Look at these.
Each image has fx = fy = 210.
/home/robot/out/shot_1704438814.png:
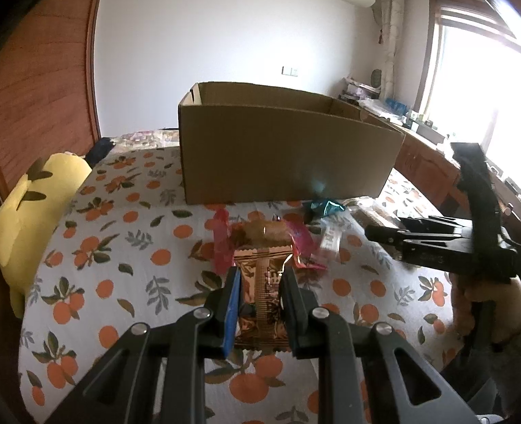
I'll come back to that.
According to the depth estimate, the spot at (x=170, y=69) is 1409 millimetres from the camera.
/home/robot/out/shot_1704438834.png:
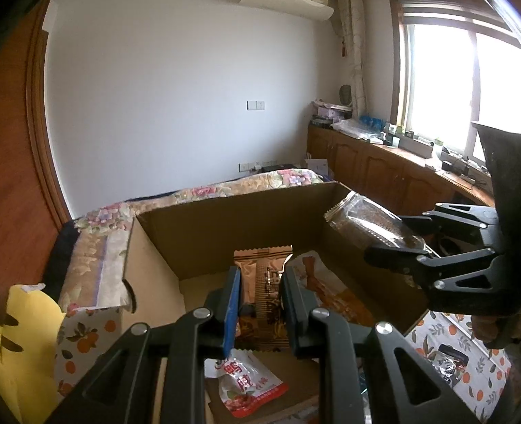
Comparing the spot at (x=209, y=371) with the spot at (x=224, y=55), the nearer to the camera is the spot at (x=209, y=371).
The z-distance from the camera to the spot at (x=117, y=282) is 533 millimetres.
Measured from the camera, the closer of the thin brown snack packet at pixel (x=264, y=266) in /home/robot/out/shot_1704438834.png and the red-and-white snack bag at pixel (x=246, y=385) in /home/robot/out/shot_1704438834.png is the thin brown snack packet.
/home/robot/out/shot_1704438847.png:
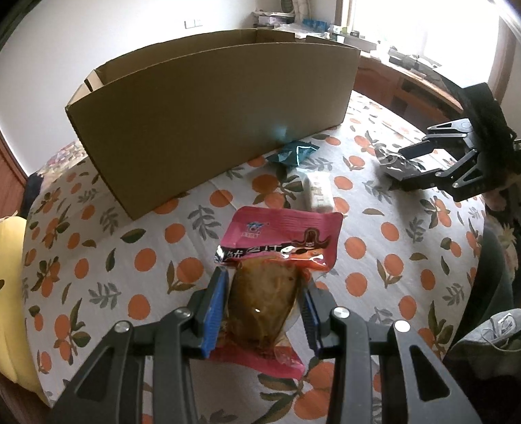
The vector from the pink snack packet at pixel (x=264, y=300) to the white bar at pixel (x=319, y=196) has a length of 105 millimetres.
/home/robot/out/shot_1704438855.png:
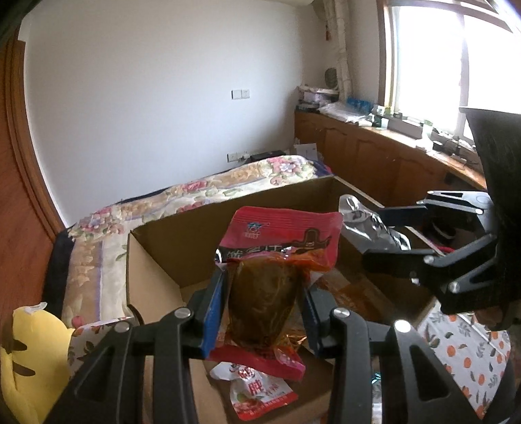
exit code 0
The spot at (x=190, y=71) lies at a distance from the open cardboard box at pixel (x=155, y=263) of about 1697 millimetres.
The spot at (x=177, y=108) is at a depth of 1476 millimetres.
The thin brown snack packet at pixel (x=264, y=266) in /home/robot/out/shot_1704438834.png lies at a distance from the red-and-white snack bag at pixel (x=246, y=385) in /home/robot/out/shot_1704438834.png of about 152 millimetres.
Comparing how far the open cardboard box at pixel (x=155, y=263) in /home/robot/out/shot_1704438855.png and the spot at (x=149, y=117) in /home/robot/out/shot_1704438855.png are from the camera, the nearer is the open cardboard box at pixel (x=155, y=263) in /home/robot/out/shot_1704438855.png.
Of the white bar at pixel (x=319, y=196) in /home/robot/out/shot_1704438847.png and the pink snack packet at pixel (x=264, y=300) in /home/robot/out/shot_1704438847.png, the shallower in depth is the pink snack packet.
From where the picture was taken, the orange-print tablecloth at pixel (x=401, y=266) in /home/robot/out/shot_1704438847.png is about 146 millimetres away.
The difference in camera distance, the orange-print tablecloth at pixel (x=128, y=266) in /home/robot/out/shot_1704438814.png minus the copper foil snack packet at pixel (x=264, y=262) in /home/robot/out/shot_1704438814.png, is 50 millimetres.
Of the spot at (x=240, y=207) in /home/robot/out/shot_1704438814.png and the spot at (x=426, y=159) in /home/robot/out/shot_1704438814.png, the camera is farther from the spot at (x=426, y=159) in /home/robot/out/shot_1704438814.png.
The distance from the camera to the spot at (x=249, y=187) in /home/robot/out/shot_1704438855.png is 1073 millimetres.
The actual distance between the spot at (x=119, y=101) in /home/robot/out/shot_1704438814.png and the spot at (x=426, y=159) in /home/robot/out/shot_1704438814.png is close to 2577 millimetres.
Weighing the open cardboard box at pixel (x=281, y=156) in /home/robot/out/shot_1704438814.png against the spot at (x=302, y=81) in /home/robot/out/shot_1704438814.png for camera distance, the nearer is the open cardboard box at pixel (x=281, y=156) in /home/robot/out/shot_1704438814.png.
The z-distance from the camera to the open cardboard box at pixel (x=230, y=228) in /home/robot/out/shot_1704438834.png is 284 millimetres.
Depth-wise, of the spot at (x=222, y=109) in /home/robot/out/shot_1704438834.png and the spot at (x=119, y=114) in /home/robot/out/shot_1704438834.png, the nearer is the spot at (x=119, y=114) in /home/robot/out/shot_1704438834.png.
